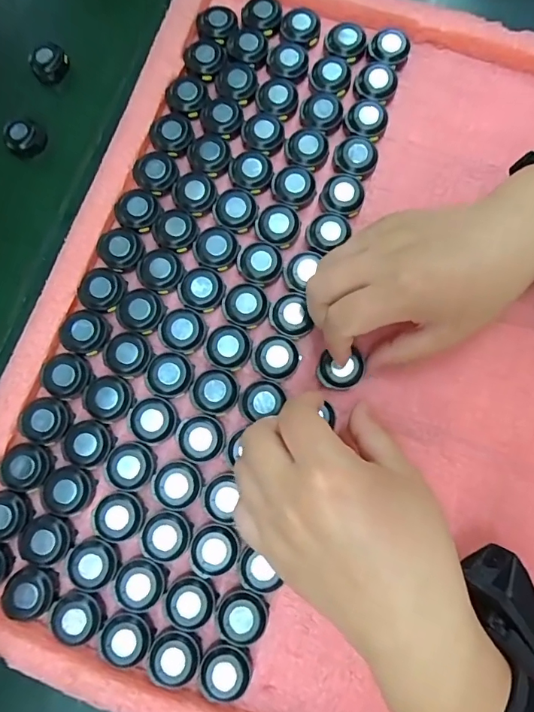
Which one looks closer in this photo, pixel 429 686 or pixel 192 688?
pixel 429 686

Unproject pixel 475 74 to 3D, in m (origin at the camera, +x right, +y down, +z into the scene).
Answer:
(0.155, -0.209, 0.336)

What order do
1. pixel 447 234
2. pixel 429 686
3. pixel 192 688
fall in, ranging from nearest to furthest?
1. pixel 429 686
2. pixel 447 234
3. pixel 192 688

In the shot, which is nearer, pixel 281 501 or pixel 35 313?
pixel 281 501

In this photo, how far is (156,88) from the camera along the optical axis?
0.324m

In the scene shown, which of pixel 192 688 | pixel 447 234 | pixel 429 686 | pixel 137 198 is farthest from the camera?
pixel 137 198

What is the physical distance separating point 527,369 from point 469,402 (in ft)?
0.146

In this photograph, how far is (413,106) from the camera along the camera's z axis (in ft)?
1.085

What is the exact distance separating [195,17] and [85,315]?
242mm

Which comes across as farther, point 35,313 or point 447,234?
point 35,313

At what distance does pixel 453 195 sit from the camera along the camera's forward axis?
0.323 m

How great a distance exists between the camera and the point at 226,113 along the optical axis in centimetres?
32.0

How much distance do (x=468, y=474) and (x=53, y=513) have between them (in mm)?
258

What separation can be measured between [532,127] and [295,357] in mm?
244

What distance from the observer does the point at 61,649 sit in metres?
0.268

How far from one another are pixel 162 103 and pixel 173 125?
2.3cm

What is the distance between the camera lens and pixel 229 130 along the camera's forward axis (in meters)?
0.322

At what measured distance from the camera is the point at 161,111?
32.7 cm

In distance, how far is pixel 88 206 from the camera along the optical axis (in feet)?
1.011

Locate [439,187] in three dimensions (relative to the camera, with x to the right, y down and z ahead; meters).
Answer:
(0.123, -0.120, 0.324)

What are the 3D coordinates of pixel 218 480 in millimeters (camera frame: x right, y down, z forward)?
(-30, 77, 285)

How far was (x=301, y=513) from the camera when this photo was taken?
0.675 feet

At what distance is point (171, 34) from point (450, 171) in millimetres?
227
